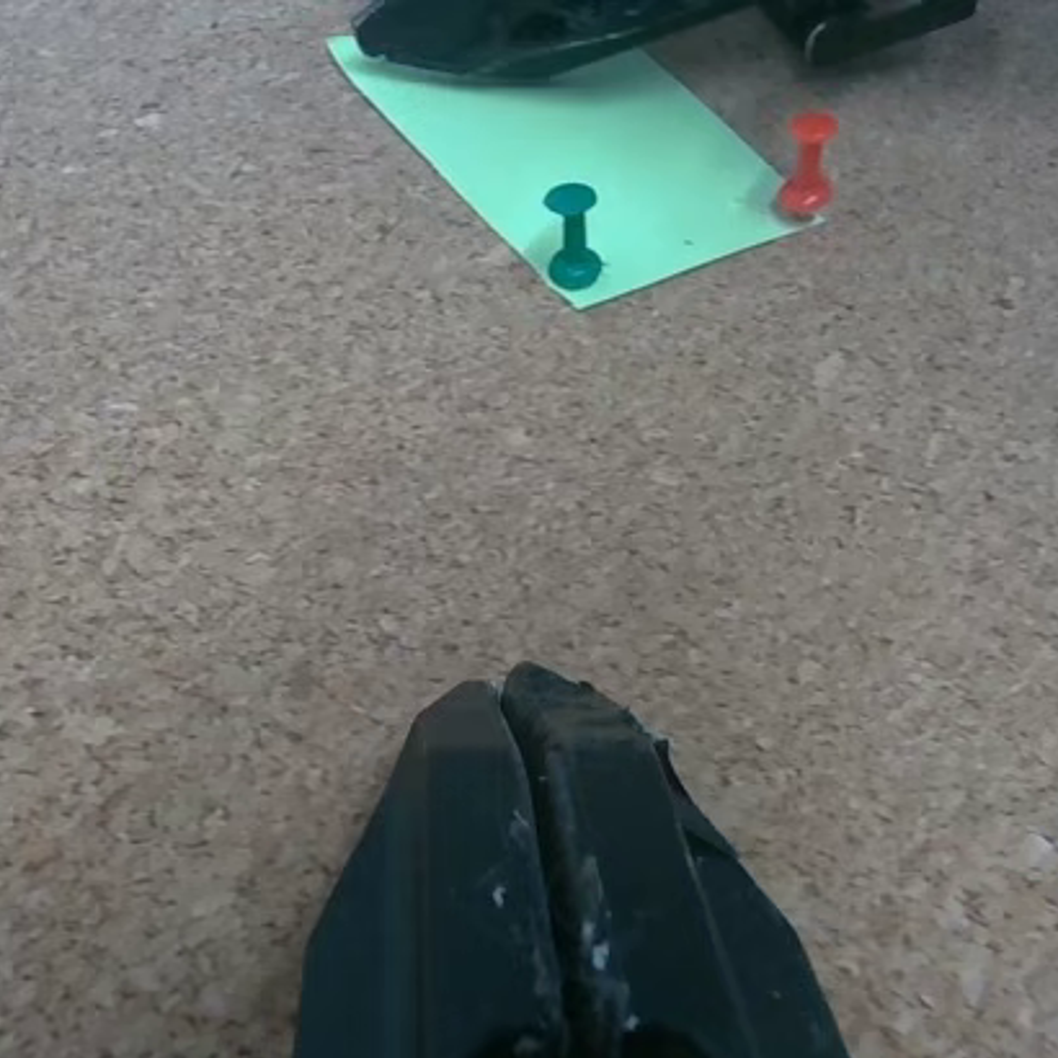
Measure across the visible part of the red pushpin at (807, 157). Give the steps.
Physical size ≈ 1.4 cm
Endpoints: (803, 218), (810, 115)
Size in pixels = √((810 − 803)² + (218 − 115)²) = 103 px
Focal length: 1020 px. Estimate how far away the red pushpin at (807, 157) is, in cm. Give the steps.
Distance = focal length × physical size ÷ size in pixels = 1020 × 1.4 ÷ 103 = 13.9 cm
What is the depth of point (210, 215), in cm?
14.8
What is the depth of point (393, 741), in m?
0.104
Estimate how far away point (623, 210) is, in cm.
15.5
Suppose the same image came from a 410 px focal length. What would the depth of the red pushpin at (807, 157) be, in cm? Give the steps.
Distance = focal length × physical size ÷ size in pixels = 410 × 1.4 ÷ 103 = 5.6 cm
